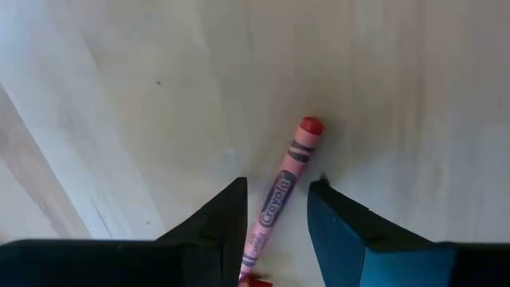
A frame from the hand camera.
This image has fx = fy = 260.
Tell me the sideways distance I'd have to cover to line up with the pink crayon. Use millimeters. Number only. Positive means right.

9

